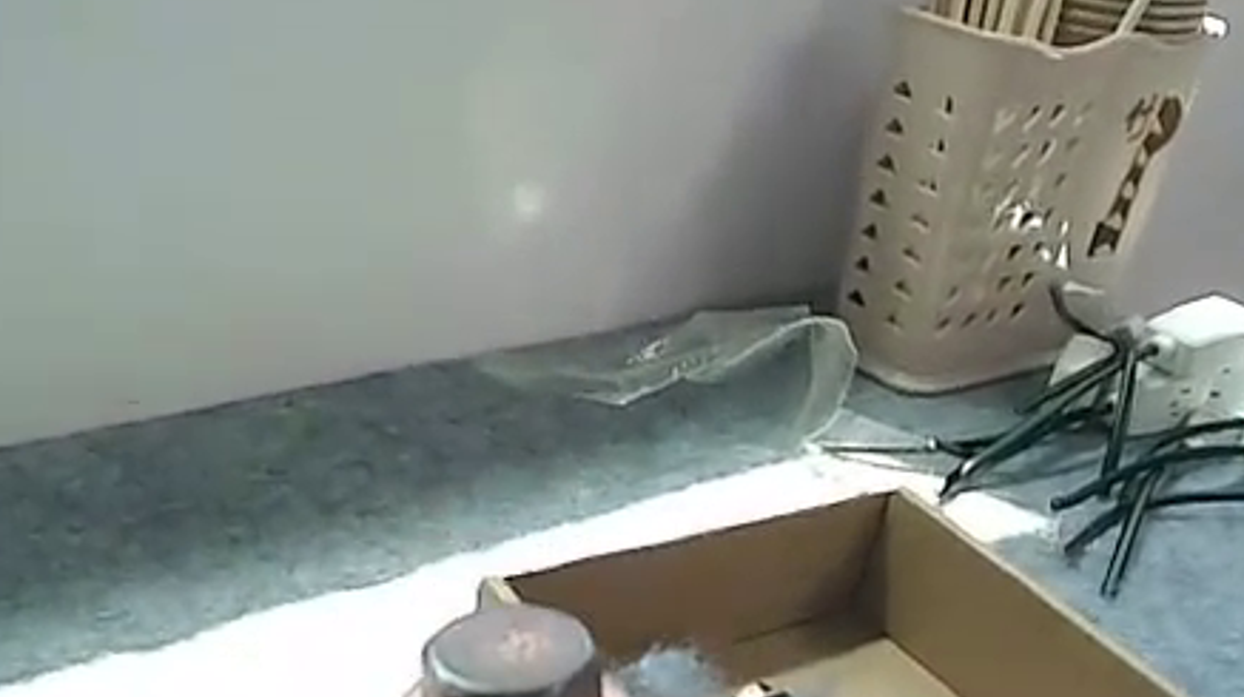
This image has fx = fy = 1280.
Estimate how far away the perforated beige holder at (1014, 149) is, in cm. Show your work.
True span: about 15.3 cm
Edge pixels: (986, 380), (1053, 46)
Span in the image = sqrt((1053 - 986)^2 + (380 - 46)^2) = 341 px
Distance from the camera = focal length * true span / span in the image = 1280 * 15.3 / 341 = 57.4 cm
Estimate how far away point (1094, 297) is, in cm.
62.4
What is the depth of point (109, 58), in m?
0.43
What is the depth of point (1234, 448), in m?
0.56
